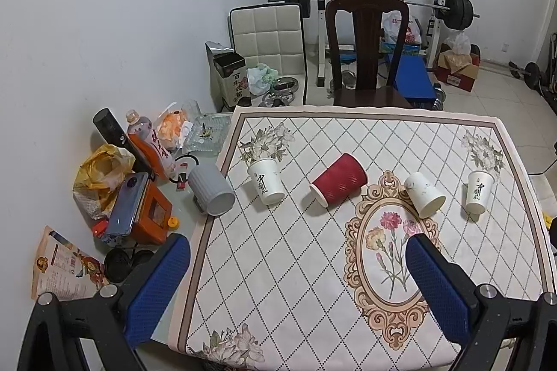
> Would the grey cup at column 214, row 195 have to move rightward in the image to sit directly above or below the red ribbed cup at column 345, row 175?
Yes.
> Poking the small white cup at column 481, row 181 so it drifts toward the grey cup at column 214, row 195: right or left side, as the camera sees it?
Right.
